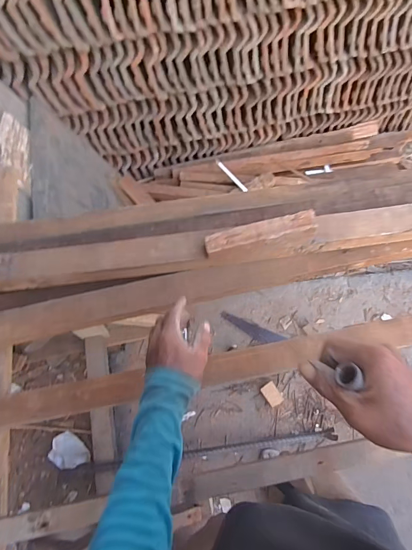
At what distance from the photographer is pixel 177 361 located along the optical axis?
1.572 feet

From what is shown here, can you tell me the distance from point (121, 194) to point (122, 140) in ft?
0.70

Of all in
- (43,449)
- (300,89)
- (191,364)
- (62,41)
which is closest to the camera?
(191,364)

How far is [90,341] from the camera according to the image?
4.685ft

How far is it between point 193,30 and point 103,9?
27.1cm

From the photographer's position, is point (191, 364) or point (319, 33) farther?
point (319, 33)

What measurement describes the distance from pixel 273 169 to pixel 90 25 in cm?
81.9

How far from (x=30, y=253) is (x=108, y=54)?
0.86 meters

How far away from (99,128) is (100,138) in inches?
1.76

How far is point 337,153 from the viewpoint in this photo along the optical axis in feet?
5.46

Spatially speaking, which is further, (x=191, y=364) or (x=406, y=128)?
(x=406, y=128)

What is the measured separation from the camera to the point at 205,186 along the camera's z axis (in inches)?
64.52

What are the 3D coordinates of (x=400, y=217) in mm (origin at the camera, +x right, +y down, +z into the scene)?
(364, -106, 657)

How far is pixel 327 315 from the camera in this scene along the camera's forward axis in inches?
56.93

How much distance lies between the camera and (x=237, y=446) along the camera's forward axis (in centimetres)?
128.3

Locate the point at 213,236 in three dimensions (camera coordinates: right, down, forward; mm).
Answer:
(16, -65, 635)

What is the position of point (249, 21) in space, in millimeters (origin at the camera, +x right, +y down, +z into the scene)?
(145, -806, 1214)

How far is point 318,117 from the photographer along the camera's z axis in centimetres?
162.5

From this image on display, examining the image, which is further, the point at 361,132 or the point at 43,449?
the point at 361,132

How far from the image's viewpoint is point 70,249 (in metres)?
0.68

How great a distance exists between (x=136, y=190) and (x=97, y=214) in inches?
29.47

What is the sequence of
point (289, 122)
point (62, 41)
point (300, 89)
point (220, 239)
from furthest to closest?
1. point (289, 122)
2. point (300, 89)
3. point (62, 41)
4. point (220, 239)

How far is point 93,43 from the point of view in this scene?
120.3cm
